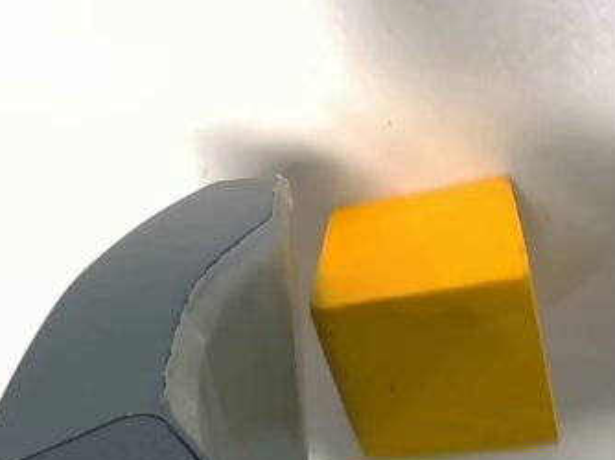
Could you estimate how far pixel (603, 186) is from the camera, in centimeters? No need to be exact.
15 cm
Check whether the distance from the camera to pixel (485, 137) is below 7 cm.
no
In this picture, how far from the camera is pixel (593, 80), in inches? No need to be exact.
6 in
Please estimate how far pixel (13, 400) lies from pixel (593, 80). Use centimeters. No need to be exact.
12 cm
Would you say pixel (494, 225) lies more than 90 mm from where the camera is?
yes
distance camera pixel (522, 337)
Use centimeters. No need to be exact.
12 cm
